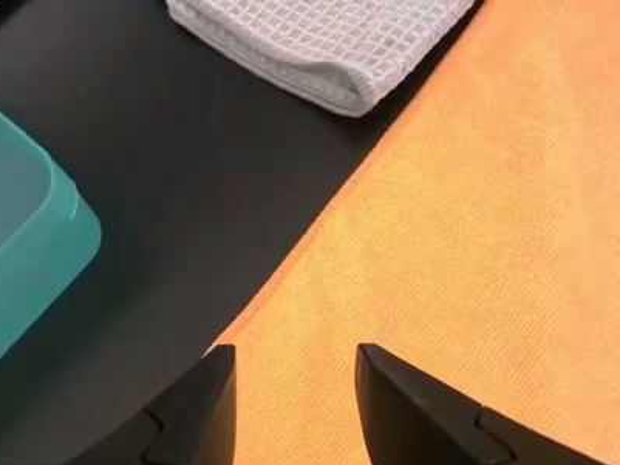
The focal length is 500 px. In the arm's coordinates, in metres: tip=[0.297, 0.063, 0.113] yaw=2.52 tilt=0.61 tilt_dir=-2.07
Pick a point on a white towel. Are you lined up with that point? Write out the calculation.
White towel: at (336, 48)
Going straight down, the gripper lands at: (299, 392)
Offset right in the picture ~ 0.023 m
Offset up in the picture ~ 0.163 m
Picture right, in the arm's axes = (cos(yaw), sin(yaw)) = (cos(2.52), sin(2.52)) = (-0.813, 0.582)
Picture up, in the arm's axes = (-sin(yaw), cos(yaw)) = (-0.582, -0.813)
Move = offset right * picture right + offset up * picture up = 0.023 * (-0.813, 0.582) + 0.163 * (-0.582, -0.813) = (-0.114, -0.119) m
New position = tip + move = (0.297, 0.063) + (-0.114, -0.119) = (0.183, -0.056) m
Distance to move = sqrt((-0.114)**2 + (-0.119)**2) = 0.165 m
Lined up (within 0.02 m)? 0.165 >= 0.02, so no
